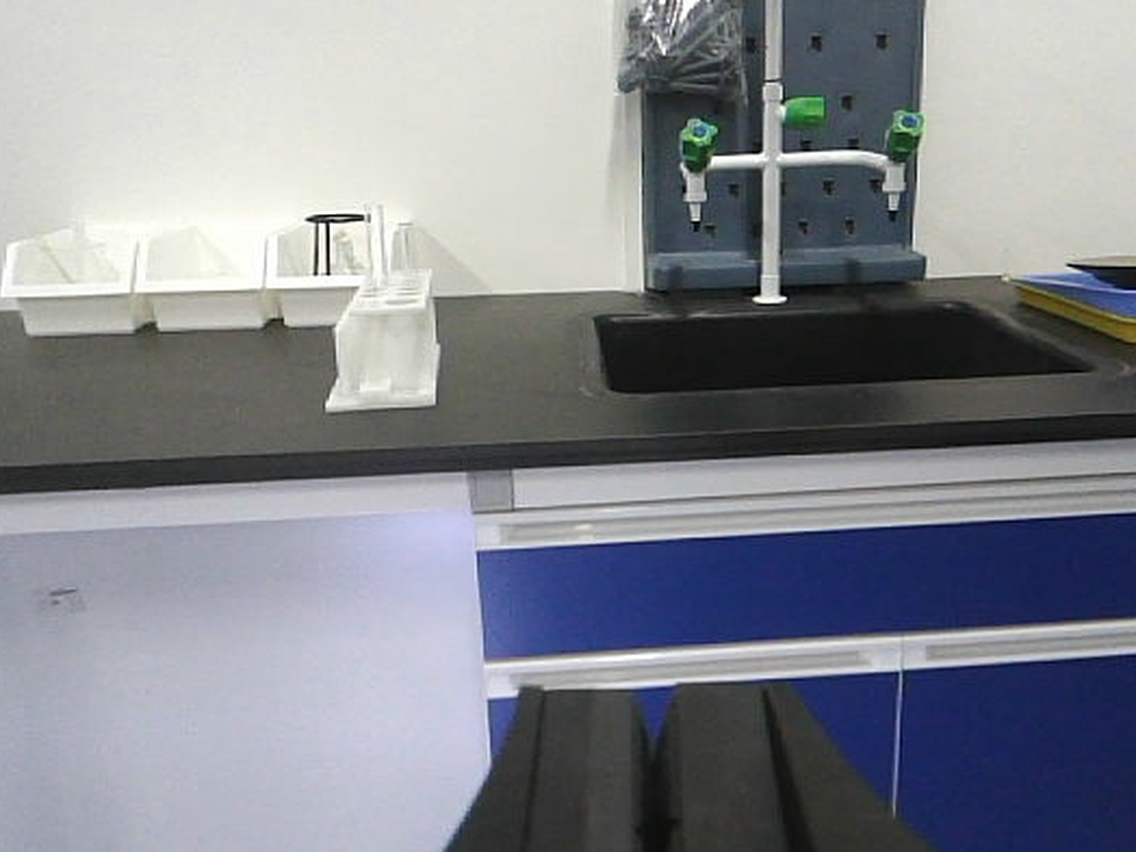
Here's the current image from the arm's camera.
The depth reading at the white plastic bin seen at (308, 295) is 136.5cm.
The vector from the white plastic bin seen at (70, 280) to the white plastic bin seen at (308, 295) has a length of 32.7cm.
